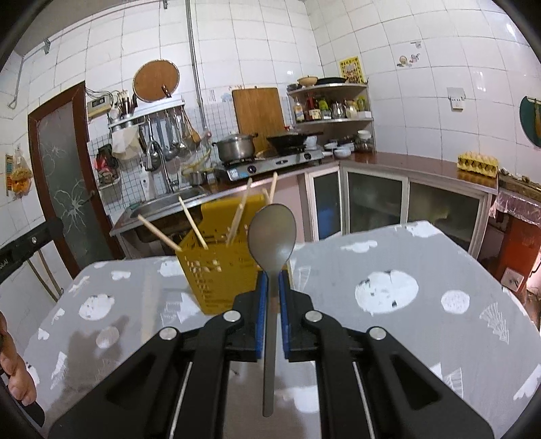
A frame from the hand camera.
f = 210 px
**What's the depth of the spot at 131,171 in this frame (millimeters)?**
Approximately 1263 millimeters.

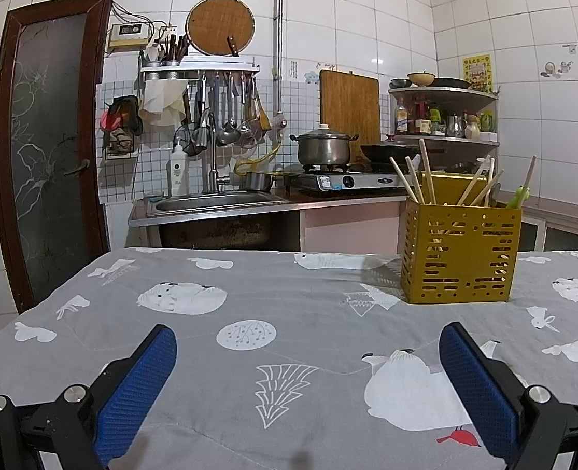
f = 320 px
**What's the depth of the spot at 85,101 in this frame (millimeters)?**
Approximately 1238 millimeters.

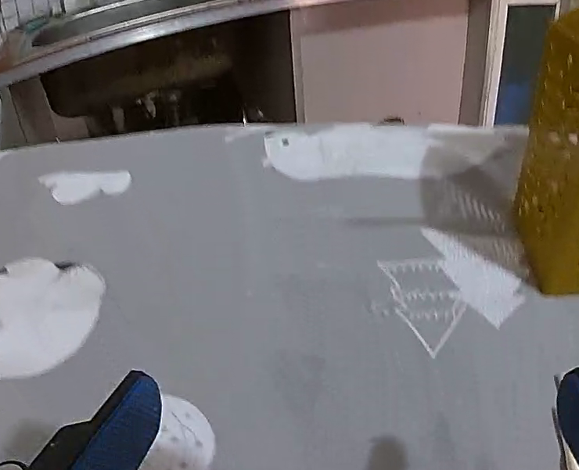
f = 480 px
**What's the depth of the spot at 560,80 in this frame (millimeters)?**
Approximately 200 millimeters.

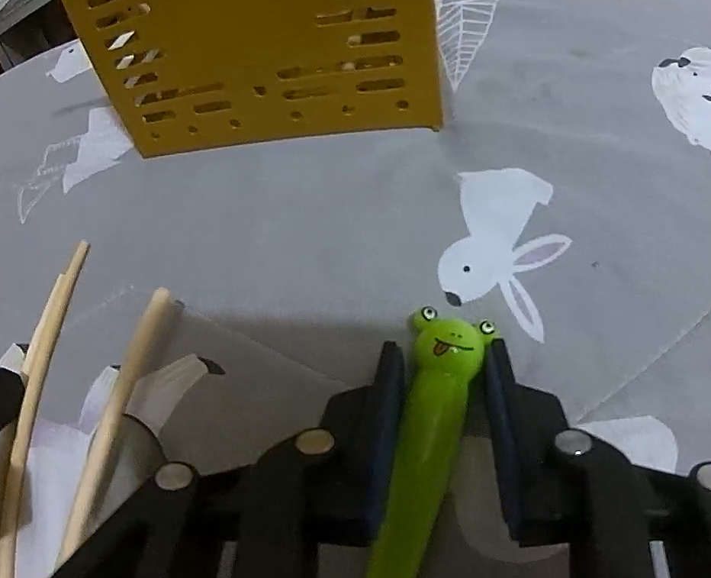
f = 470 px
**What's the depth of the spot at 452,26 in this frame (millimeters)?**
Approximately 216 millimeters.

